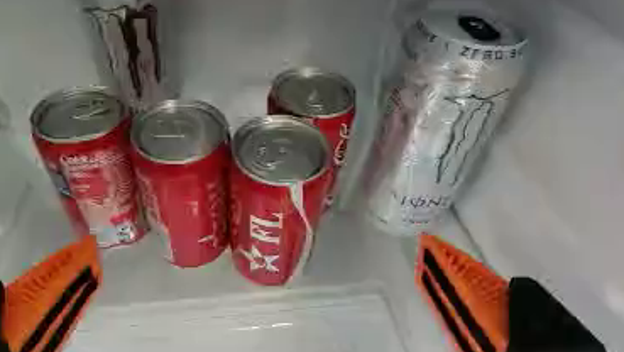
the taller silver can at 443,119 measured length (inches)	6
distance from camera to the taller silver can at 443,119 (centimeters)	23
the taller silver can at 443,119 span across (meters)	0.06
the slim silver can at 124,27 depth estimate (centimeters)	28
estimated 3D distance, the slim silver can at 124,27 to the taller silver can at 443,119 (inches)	8
